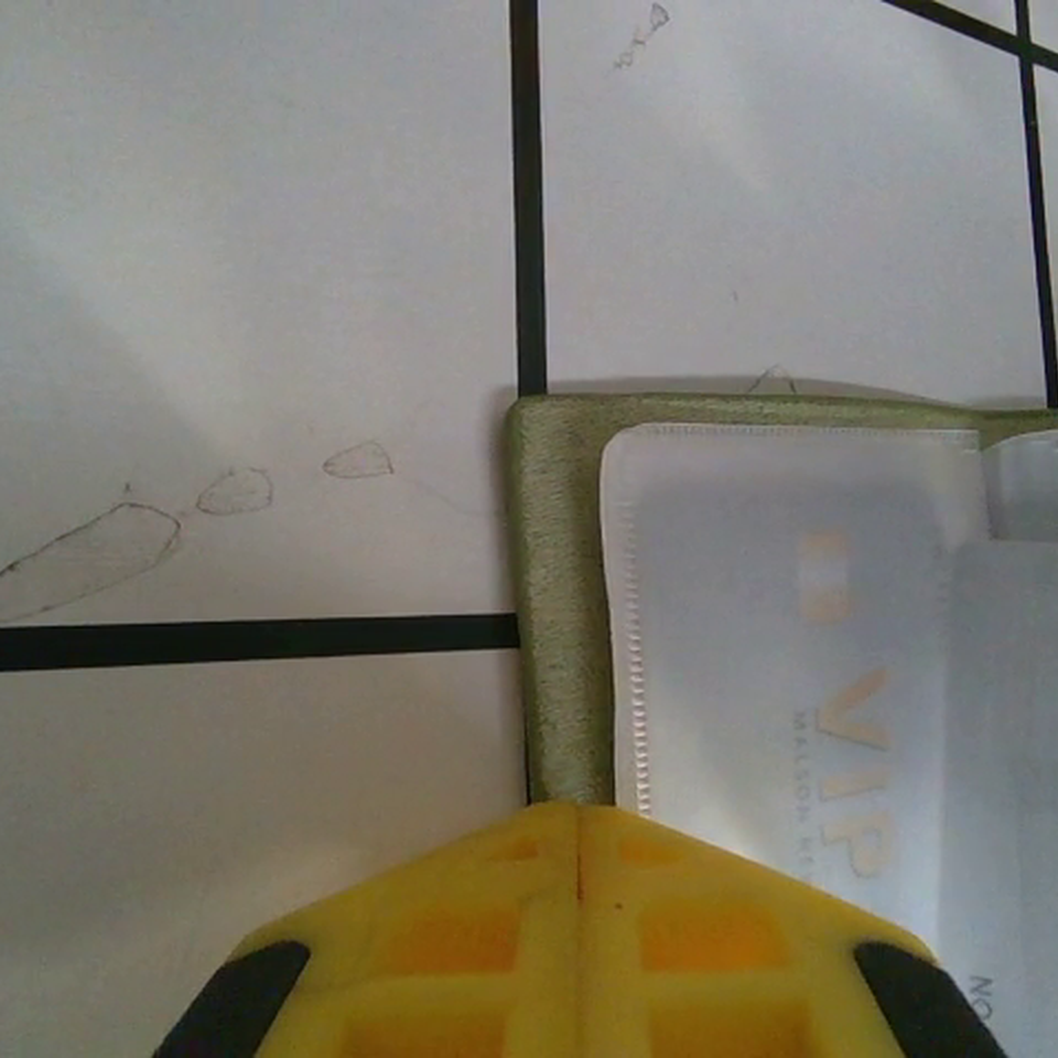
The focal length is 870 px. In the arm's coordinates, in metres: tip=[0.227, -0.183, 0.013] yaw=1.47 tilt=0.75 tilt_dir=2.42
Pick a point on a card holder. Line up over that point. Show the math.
Card holder: at (560, 578)
Going straight down, the gripper lands at: (544, 841)
Error right in the image ≈ -0.001 m
Error up in the image ≈ 0.029 m
Image right, in the arm's axes = (cos(yaw), sin(yaw)) = (cos(1.47), sin(1.47)) = (0.101, 0.995)
Image up, in the arm's axes = (-sin(yaw), cos(yaw)) = (-0.995, 0.101)
Move = error right × image right + error up × image up = -0.001 × (0.101, 0.995) + 0.029 × (-0.995, 0.101) = (-0.029, 0.002) m
Target = tip + move = (0.227, -0.183) + (-0.029, 0.002) = (0.198, -0.181) m
Length of the move = √((-0.029)² + 0.002²) = 0.029 m
Lined up to begin with (within 0.02 m)? 0.029 ≥ 0.02, so no
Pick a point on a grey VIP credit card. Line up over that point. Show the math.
Grey VIP credit card: at (1056, 750)
Going straight down, the gripper lands at: (544, 841)
Error right in the image ≈ 0.063 m
Error up in the image ≈ 0.008 m
Image right, in the arm's axes = (cos(yaw), sin(yaw)) = (cos(1.47), sin(1.47)) = (0.101, 0.995)
Image up, in the arm's axes = (-sin(yaw), cos(yaw)) = (-0.995, 0.101)
Move = error right × image right + error up × image up = 0.063 × (0.101, 0.995) + 0.008 × (-0.995, 0.101) = (-0.002, 0.063) m
Target = tip + move = (0.227, -0.183) + (-0.002, 0.063) = (0.225, -0.120) m
Length of the move = √((-0.002)² + 0.063²) = 0.063 m
Lined up to begin with (within 0.02 m)? 0.063 ≥ 0.02, so no
